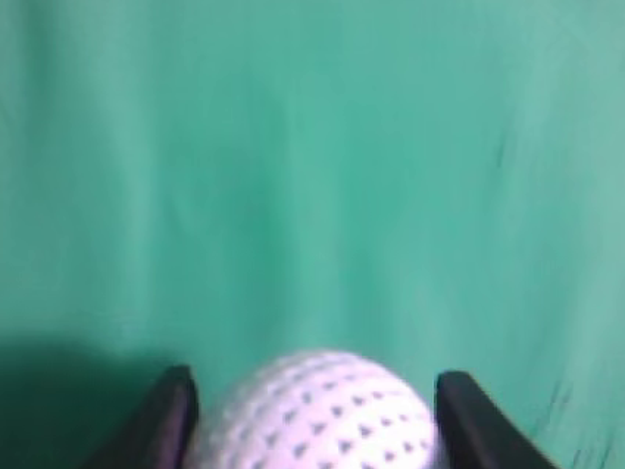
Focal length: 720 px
Please verify whether the lens is less than 40 cm from point (516, 78). Return a boolean. -> true
Please verify whether the lens is less than 12 cm from point (397, 177). Return a boolean. -> false
Please verify whether the lens is less than 40 cm from point (24, 412). Return a boolean. -> true
Please verify whether the lens is less than 40 cm from point (552, 356). Return a boolean. -> true
Please verify whether the lens is less than 7 cm from point (388, 0). Return a boolean. -> false
